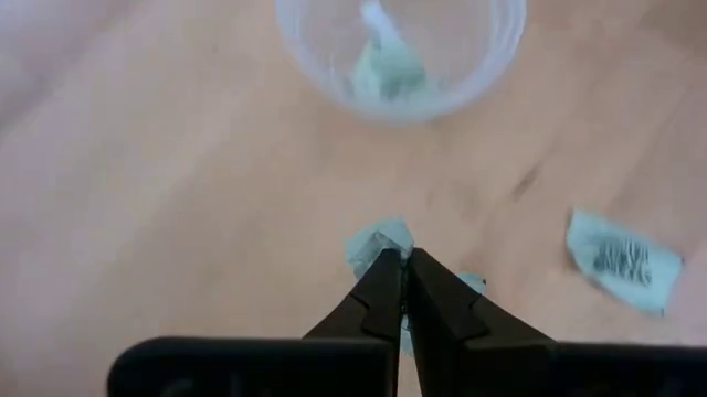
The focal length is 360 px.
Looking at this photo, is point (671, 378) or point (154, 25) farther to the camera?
point (154, 25)

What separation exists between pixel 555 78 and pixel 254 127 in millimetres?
181

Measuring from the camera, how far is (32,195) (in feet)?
0.622

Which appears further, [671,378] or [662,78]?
[662,78]

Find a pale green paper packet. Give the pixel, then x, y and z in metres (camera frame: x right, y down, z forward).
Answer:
[624,259], at (0.150, 0.032, 0.198)

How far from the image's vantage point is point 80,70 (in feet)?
0.663

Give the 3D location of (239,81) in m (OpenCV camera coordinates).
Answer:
(-0.068, -0.070, 0.205)

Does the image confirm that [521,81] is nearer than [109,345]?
No

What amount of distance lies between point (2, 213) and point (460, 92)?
258 millimetres

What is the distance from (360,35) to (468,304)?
0.187 m

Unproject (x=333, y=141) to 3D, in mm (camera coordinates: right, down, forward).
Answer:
(-13, -35, 202)

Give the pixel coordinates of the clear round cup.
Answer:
[400, 50]

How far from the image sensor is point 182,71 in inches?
8.06

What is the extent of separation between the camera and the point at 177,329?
18.2 centimetres

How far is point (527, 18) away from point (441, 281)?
21.3 cm

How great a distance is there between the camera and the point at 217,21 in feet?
0.691

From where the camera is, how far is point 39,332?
17.9 centimetres

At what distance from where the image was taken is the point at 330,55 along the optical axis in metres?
0.209

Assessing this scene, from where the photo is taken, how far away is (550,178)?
0.204 metres
